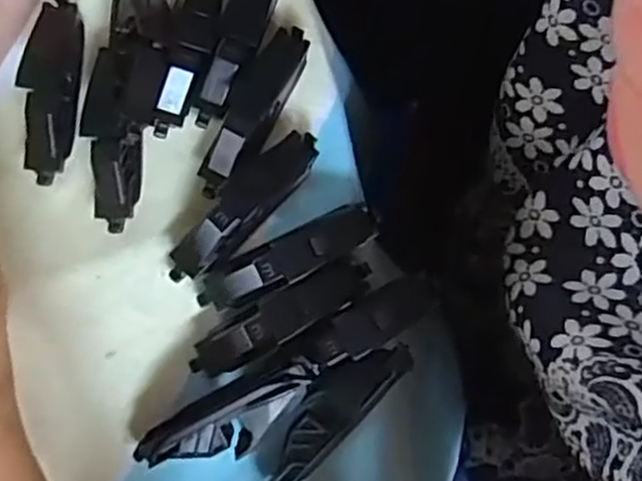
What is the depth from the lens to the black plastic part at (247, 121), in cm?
30.7
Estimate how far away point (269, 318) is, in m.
0.282
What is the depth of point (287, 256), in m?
0.285
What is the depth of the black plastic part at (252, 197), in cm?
29.8
